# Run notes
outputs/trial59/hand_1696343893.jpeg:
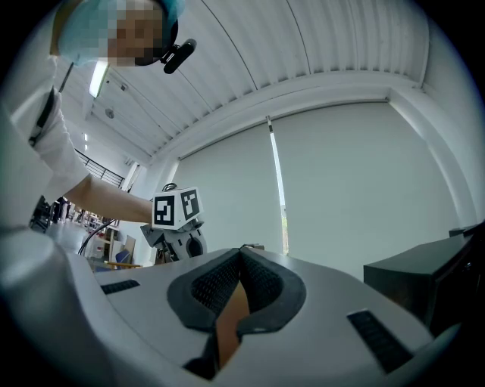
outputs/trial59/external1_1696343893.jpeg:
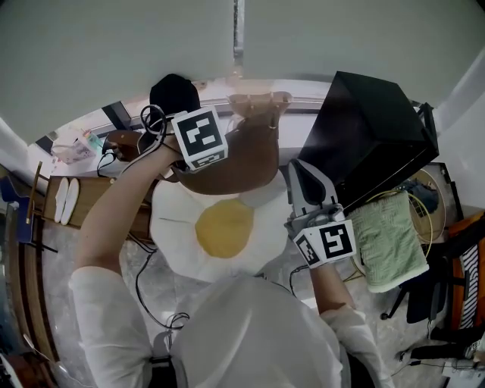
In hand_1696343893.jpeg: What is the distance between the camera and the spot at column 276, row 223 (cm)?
78.8
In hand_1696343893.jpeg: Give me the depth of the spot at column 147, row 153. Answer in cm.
208.1
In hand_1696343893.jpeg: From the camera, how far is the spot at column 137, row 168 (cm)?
424.2
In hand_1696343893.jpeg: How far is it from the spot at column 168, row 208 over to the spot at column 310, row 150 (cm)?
107.6
